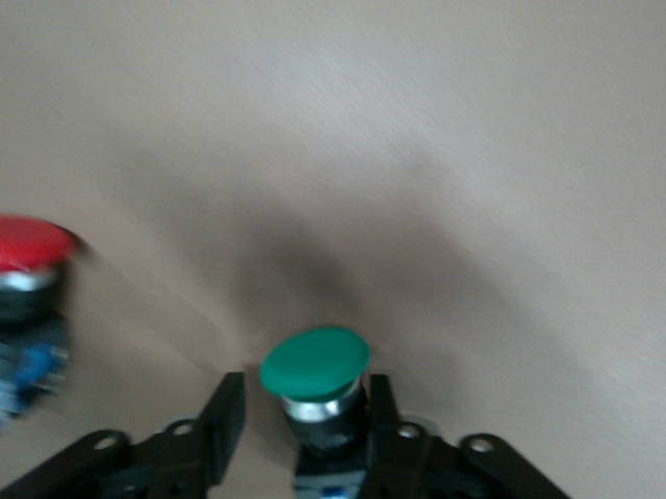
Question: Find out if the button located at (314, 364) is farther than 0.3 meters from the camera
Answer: no

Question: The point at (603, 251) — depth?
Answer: ~0.150 meters

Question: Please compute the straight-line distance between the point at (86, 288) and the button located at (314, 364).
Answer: ~0.104 meters

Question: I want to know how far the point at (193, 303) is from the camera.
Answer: ~0.166 meters

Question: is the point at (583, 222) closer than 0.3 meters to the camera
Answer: yes

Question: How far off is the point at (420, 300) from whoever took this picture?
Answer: ~0.158 meters

